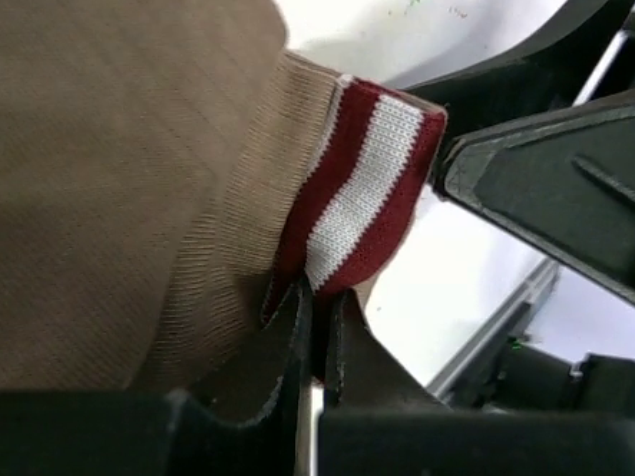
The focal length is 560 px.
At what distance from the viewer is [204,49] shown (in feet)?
0.379

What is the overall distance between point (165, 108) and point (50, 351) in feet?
0.165

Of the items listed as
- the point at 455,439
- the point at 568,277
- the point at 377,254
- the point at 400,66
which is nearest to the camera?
the point at 455,439

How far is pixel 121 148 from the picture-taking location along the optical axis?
10.6cm

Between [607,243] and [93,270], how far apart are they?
12.4 cm

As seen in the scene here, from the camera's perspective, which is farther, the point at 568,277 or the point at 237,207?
the point at 568,277

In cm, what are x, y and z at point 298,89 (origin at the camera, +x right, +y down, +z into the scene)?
(-0.4, -3.6, 13.7)

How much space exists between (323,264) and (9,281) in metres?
0.070

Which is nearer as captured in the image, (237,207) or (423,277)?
(237,207)

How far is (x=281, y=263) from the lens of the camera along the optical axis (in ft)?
0.488

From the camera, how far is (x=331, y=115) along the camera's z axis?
139 millimetres

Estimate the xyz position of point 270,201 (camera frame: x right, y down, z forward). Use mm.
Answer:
(-12, -9, 141)

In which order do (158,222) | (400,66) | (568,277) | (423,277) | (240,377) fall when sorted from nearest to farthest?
(240,377)
(158,222)
(400,66)
(423,277)
(568,277)

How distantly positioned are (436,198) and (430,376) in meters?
0.150

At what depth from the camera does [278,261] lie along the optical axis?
149 mm

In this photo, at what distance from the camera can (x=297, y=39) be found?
14.2 centimetres

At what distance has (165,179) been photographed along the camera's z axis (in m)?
0.116

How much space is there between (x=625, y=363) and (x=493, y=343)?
0.336ft

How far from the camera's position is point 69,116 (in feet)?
0.316

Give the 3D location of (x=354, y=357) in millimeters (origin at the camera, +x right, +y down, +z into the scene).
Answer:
(6, 20, 94)

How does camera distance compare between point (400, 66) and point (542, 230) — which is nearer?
point (542, 230)

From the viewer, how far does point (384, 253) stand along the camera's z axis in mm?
138

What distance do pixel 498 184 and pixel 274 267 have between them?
0.061 m
